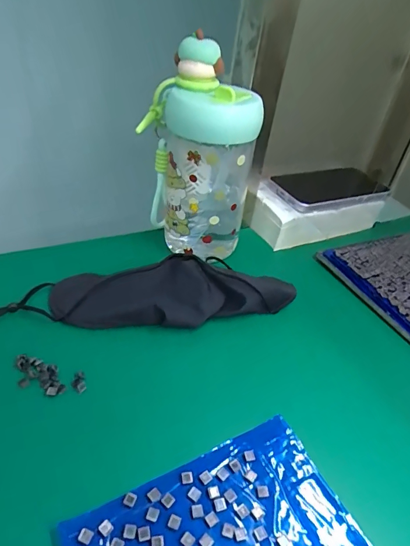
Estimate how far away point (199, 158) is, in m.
0.333
